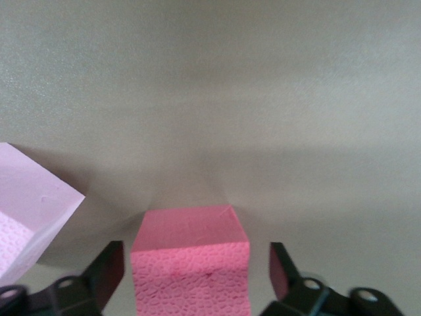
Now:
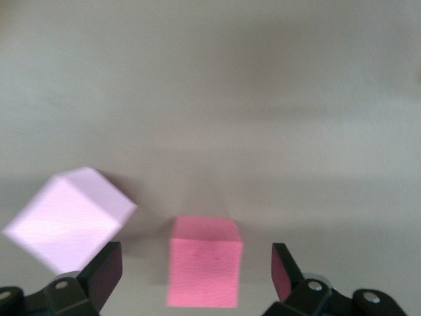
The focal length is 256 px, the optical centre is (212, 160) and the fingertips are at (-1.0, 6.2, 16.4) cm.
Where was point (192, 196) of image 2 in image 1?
[169, 176]
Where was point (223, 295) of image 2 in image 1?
out of view
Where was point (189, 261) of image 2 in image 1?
[164, 286]
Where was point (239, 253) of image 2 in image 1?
[245, 259]
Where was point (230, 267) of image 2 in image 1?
[233, 285]
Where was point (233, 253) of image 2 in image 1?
[235, 261]
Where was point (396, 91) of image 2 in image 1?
out of view
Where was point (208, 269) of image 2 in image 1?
[198, 292]
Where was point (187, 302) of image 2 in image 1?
out of view
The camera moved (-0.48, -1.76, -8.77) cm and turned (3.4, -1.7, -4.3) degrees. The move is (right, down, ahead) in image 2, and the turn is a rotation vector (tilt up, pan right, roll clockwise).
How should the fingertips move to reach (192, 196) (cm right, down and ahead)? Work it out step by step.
Match in image 1: (169, 176)
Lens distortion: small
Without the rotation = (169, 176) rotated by (-3.4, 1.7, 4.3) degrees = (175, 188)
Parallax in x = 175 - 192 = -17 px
Pixels from centre = 175 - 212 = -37 px
Depth = (focal length · move right - pixels from centre · move ahead) / parallax = (256 · (-0.48) - (-37) · (-8.77)) / (-17) = (-122.88 - 324.49) / (-17) = -447.37 / (-17) = 26.3 cm
Right of the camera = (x - centre x) · depth / focal length = (192 - 212) · 26.3 / 256 = -2.1 cm
Down from the camera = (y - centre y) · depth / focal length = (196 - 160) · 26.3 / 256 = 3.7 cm
From the fingertips = (right, down, depth) - fingertips = (-2.1, 3.7, 26.3) - (-1.0, 6.2, 16.4) = (-1.1, -2.5, 9.9) cm
Is that point where the fingertips would close? no
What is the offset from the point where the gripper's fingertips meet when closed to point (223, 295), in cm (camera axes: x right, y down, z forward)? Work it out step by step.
Match in image 1: out of view, so can't triangulate
Depth ≈ 20.9 cm
Right of the camera = (x - centre x) · depth / focal length = (223 - 212) · 20.9 / 256 = 0.9 cm
Down from the camera = (y - centre y) · depth / focal length = (295 - 160) · 20.9 / 256 = 11.0 cm
From the fingertips = (right, down, depth) - fingertips = (0.9, 11.0, 20.9) - (-1.0, 6.2, 16.4) = (1.9, 4.8, 4.5) cm
Is that point where the fingertips would close? no
